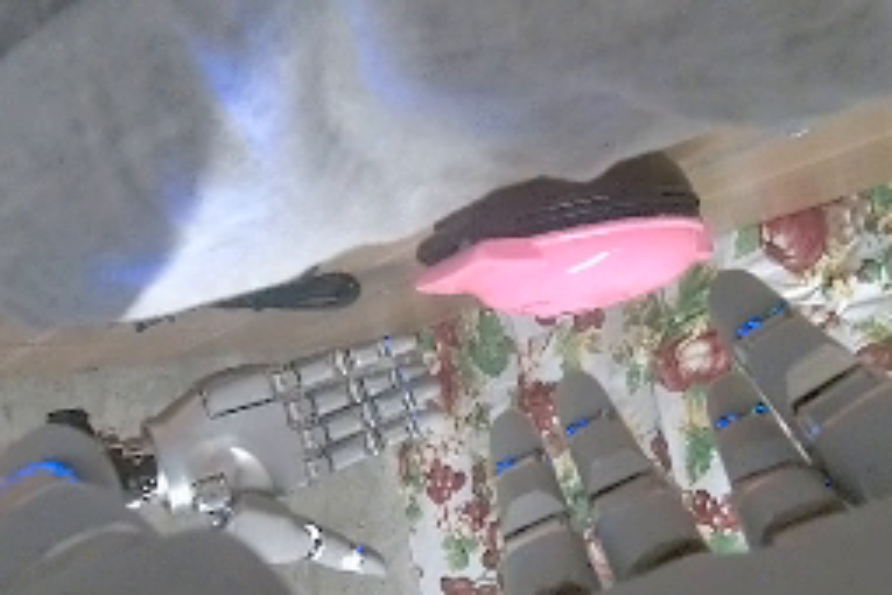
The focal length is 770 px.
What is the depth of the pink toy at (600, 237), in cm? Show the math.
Actual size ≈ 13.6 cm
Opposite edges: (423, 275), (700, 216)
Size in pixels = sqrt((700 - 423)^2 + (275 - 216)^2) = 283 px
Distance from the camera = focal length * actual size / size in pixels = 770 * 13.6 / 283 = 37.0 cm
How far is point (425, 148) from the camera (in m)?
0.11
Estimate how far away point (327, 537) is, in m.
0.65
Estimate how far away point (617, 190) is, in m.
0.35
